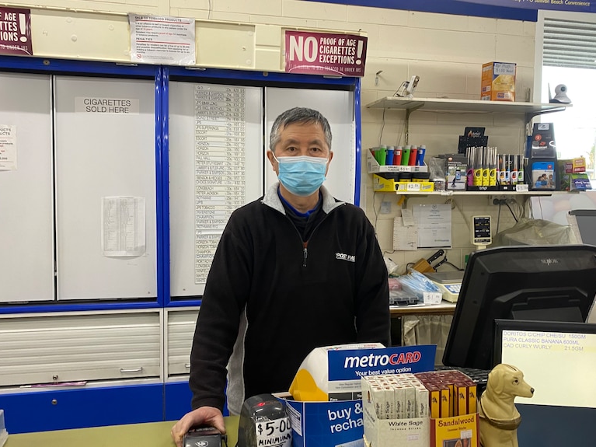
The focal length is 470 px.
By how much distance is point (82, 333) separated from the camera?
2.62 m

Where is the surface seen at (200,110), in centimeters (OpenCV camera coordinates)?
(-56, -65, 271)

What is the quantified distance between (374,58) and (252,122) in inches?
47.2

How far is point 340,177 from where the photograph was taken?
2.91 m

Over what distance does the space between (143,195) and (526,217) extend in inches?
114

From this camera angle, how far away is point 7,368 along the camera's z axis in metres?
2.55

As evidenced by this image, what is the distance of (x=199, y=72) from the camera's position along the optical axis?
8.65ft

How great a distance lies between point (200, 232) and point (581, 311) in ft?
6.56

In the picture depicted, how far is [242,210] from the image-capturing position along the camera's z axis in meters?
1.60

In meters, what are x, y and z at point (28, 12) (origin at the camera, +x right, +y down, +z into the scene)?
(-1.34, -1.04, 2.35)

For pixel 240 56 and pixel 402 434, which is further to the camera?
pixel 240 56

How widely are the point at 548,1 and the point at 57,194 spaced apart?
274cm

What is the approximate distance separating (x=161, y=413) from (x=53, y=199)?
52.3 inches

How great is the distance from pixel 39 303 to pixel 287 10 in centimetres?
244

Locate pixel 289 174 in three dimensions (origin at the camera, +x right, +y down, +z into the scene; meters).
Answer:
(-0.03, -0.17, 1.60)

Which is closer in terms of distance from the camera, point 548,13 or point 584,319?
point 584,319

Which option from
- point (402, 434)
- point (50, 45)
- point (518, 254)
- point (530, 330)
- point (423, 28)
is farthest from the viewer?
point (423, 28)

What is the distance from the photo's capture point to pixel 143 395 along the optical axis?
8.62 ft

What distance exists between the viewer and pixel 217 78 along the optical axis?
2692mm

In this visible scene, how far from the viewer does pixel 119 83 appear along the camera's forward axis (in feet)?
8.60

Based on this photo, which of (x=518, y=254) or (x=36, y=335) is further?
(x=36, y=335)

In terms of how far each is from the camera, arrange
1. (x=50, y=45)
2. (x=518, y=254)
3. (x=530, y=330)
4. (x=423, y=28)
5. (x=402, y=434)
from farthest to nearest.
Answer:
(x=423, y=28) > (x=50, y=45) > (x=518, y=254) > (x=530, y=330) > (x=402, y=434)

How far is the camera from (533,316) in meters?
1.25
